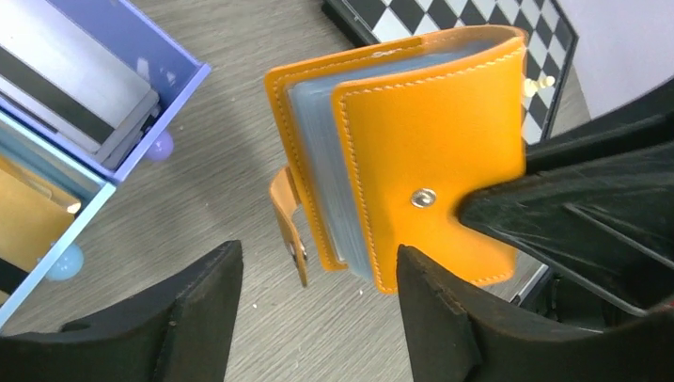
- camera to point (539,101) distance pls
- approximately 0.504 m
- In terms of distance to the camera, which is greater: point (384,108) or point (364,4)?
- point (364,4)
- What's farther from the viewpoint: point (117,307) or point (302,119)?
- point (302,119)
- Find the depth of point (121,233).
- approximately 0.238 m
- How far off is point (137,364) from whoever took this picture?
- approximately 0.066 m
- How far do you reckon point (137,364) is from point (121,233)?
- approximately 0.196 m
